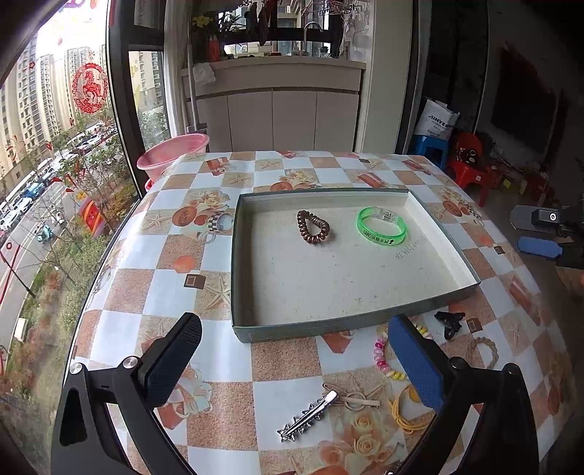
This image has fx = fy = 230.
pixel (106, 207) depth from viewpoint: 78.1 centimeters
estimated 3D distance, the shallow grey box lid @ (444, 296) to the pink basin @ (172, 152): 132.1 centimeters
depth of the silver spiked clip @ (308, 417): 14.9 centimeters
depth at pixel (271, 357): 19.3 centimeters
